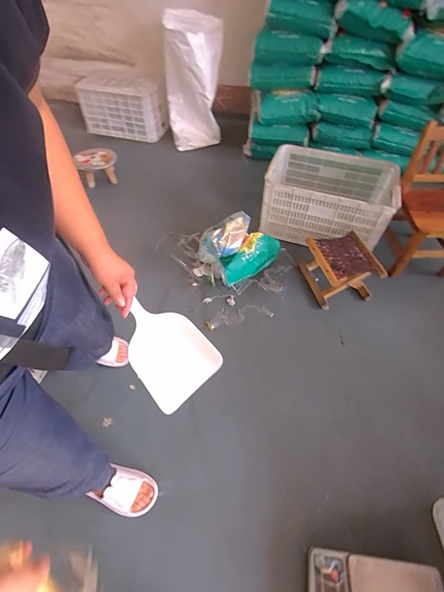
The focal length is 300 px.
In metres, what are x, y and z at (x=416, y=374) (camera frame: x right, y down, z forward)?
(0.772, 0.313, 1.171)

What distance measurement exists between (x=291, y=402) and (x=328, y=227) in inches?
36.42

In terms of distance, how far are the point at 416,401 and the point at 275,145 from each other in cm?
182.9

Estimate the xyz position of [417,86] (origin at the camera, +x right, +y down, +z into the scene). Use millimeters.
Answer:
(1313, -1407, 1987)

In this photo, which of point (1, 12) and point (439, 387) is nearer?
point (1, 12)

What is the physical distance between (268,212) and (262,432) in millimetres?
1085

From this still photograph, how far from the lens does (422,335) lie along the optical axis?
1261mm

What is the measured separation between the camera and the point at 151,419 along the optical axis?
1041 mm

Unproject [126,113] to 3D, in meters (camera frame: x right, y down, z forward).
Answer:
(-0.776, -1.475, 2.389)

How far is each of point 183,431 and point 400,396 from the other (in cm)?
81.6

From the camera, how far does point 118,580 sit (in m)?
0.790

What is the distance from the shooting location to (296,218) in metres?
1.580

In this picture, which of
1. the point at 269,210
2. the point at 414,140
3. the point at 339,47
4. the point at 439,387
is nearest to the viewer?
the point at 439,387

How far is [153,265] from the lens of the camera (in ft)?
5.208

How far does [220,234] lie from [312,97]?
1.336 meters

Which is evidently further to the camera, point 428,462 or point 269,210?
point 269,210

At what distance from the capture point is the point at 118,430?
103.0cm

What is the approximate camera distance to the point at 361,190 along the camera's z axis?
1.754 meters

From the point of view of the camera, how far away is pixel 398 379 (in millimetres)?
1152

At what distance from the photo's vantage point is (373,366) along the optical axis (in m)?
1.185

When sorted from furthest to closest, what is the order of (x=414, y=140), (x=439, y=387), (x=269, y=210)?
(x=414, y=140) > (x=269, y=210) > (x=439, y=387)

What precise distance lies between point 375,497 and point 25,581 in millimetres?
936

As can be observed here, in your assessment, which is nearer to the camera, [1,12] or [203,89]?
[1,12]
